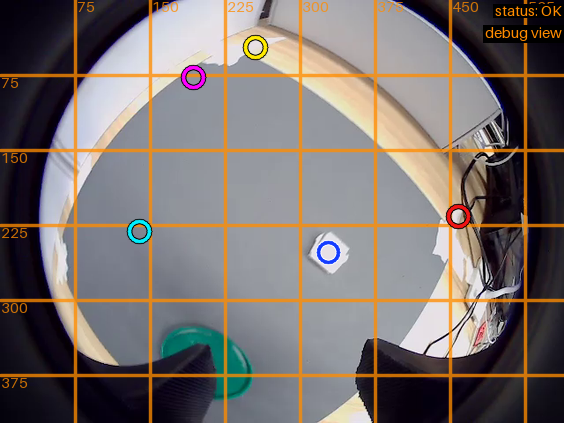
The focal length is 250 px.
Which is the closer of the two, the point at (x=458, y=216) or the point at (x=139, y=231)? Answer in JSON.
{"value": "point at (x=139, y=231)"}
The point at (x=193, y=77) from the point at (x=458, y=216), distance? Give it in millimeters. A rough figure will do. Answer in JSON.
{"value_mm": 375}
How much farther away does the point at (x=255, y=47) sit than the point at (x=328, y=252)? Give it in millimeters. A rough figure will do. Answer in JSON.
{"value_mm": 49}
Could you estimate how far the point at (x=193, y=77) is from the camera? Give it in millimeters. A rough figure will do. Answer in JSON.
{"value_mm": 220}
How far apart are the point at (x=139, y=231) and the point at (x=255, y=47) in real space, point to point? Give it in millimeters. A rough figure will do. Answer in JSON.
{"value_mm": 264}
